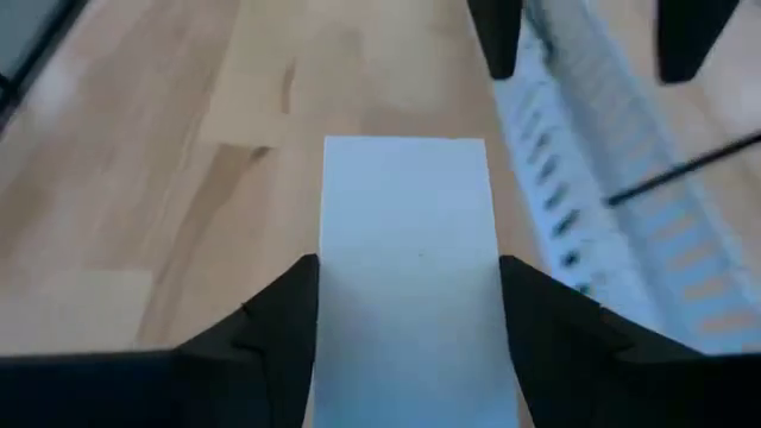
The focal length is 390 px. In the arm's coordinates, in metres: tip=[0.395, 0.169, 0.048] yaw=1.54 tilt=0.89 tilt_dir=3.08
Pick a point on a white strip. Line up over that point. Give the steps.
White strip: at (413, 369)
Spot straight below the gripper: (418, 279)
Gap right in the picture ≈ -0.002 m
Gap up in the picture ≈ -0.025 m
Picture right, in the arm's axes = (cos(yaw), sin(yaw)) = (cos(1.54), sin(1.54)) = (0.031, 1.000)
Picture up, in the arm's axes = (-sin(yaw), cos(yaw)) = (-1.000, 0.031)
Move = gap right × picture right + gap up × picture up = -0.002 × (0.031, 1.000) + (-0.025) × (-1.000, 0.031) = (0.025, -0.003) m
Target = tip + move = (0.395, 0.169) + (0.025, -0.003) = (0.420, 0.166) m
Length of the move = √(0.025² + (-0.003)²) = 0.025 m
Already lined up (within 0.02 m)? 0.025 ≥ 0.02, so no
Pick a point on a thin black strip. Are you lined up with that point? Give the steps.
Thin black strip: at (622, 195)
Spot straight below the gripper: (418, 279)
Gap right in the picture ≈ 0.122 m
Gap up in the picture ≈ 0.074 m
Picture right, in the arm's axes = (cos(yaw), sin(yaw)) = (cos(1.54), sin(1.54)) = (0.031, 1.000)
Picture up, in the arm's axes = (-sin(yaw), cos(yaw)) = (-1.000, 0.031)
Move = gap right × picture right + gap up × picture up = 0.122 × (0.031, 1.000) + 0.074 × (-1.000, 0.031) = (-0.070, 0.124) m
Target = tip + move = (0.395, 0.169) + (-0.070, 0.124) = (0.325, 0.293) m
Length of the move = √((-0.070)² + 0.124²) = 0.142 m
Lined up (within 0.02 m)? 0.142 ≥ 0.02, so no
